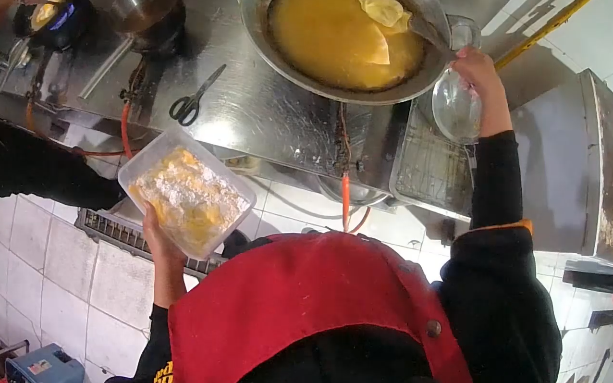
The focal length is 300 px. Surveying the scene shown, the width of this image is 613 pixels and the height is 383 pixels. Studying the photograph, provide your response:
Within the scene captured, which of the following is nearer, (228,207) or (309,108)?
(228,207)

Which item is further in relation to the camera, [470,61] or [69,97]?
[69,97]

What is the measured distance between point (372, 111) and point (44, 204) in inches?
70.22

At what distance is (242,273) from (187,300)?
6.5 centimetres

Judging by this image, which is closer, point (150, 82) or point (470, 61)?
point (470, 61)

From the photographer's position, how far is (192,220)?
0.525 m

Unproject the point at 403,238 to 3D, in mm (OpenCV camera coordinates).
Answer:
(485, 239, 1420)

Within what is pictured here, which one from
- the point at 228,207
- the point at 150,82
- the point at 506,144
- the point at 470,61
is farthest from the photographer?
the point at 150,82

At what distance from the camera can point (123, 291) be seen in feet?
4.007

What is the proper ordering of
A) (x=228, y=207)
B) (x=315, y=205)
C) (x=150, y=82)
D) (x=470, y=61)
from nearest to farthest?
(x=470, y=61) < (x=228, y=207) < (x=150, y=82) < (x=315, y=205)

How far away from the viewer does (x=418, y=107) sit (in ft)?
2.471

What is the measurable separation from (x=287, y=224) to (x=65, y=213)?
49.19 inches

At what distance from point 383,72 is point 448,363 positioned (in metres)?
0.545

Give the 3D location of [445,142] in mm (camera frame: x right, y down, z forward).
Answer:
(391, -132, 759)

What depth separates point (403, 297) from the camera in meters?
0.210

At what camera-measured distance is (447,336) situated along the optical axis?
18.8cm

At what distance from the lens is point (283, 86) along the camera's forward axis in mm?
744

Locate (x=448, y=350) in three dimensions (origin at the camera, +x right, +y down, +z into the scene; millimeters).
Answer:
(105, 117, 176)

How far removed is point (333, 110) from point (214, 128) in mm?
309

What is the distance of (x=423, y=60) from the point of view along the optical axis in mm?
582

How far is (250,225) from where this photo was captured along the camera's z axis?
133.3 centimetres

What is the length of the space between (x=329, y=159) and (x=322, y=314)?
57.1 cm

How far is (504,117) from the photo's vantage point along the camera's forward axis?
0.349 m
